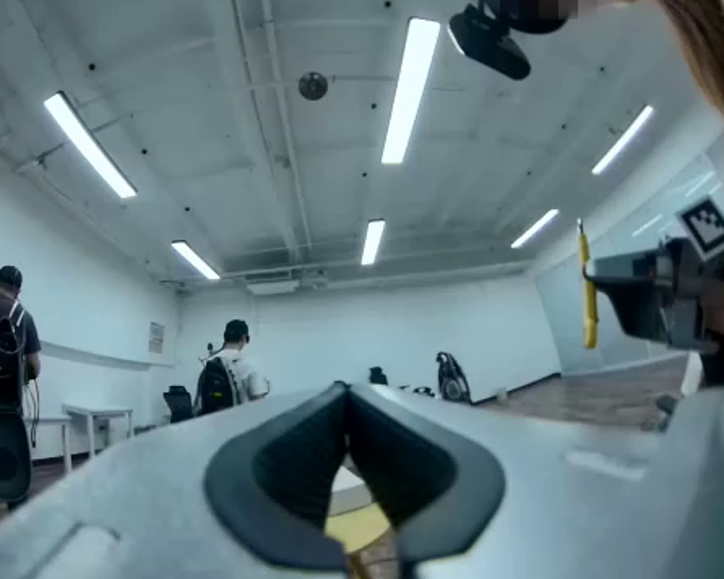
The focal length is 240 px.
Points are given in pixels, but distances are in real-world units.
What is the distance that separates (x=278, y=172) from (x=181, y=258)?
8.132 feet

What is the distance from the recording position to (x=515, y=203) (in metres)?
4.204

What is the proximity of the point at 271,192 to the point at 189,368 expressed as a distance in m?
3.614

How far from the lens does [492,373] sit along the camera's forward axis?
4490 millimetres

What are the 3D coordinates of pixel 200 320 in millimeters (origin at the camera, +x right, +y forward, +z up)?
(-3085, 4130, -653)

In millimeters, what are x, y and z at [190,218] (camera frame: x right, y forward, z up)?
(-2340, 2785, 954)

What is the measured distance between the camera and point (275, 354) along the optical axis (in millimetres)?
4147

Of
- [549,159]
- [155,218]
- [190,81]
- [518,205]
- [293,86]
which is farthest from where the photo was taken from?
[518,205]

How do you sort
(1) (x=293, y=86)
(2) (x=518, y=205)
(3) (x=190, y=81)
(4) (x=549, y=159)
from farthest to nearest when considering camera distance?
(2) (x=518, y=205) > (4) (x=549, y=159) > (1) (x=293, y=86) > (3) (x=190, y=81)

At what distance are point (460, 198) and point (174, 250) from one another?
4.731 meters

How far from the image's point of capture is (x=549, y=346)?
4.748m

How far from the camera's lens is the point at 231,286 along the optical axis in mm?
4394

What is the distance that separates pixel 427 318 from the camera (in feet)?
15.447

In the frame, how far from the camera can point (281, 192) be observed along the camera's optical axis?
2927mm

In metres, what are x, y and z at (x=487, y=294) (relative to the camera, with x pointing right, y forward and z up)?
(2.692, 5.030, -0.135)

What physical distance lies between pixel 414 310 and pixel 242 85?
433.9cm

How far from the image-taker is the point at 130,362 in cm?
277.0

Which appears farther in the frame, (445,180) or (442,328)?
(442,328)

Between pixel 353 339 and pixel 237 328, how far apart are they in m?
2.937

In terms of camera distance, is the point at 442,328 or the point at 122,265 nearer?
the point at 122,265

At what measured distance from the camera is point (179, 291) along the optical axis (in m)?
4.163

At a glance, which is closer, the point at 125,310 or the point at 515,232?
the point at 125,310

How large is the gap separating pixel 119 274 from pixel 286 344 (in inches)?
116.67
